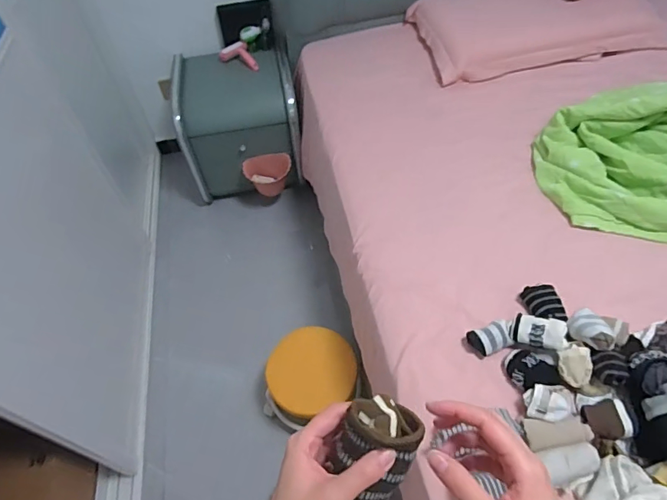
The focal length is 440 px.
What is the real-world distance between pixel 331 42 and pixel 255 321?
104.4cm

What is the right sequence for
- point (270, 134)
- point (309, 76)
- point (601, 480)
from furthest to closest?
point (270, 134) > point (309, 76) > point (601, 480)

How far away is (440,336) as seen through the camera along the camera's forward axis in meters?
0.910

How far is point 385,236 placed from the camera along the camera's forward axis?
1063 millimetres

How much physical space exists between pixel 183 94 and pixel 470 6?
40.77 inches

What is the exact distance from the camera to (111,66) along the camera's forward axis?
1.657m

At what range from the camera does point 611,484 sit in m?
0.689

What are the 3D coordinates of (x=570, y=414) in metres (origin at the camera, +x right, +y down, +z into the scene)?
(0.402, 0.281, 0.775)

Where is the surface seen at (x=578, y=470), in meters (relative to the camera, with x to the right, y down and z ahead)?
(0.384, 0.347, 0.716)

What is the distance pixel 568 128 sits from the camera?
3.704ft

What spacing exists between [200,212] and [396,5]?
1.078m

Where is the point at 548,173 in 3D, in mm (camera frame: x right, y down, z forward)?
(527, -189, 1121)

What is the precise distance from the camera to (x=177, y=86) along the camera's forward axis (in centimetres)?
161.6

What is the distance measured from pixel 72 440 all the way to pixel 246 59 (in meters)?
1.405

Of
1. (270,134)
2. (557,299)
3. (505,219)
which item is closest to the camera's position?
(557,299)

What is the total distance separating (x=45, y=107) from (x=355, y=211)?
0.891 m

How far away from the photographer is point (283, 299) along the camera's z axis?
169.4 centimetres

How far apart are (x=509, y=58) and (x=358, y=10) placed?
0.551 meters

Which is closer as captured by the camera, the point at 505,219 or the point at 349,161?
the point at 505,219

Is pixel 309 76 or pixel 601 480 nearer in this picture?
pixel 601 480

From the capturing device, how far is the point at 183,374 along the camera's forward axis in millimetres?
1436

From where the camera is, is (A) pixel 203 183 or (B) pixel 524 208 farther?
(A) pixel 203 183

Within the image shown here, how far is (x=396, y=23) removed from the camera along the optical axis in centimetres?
162.1
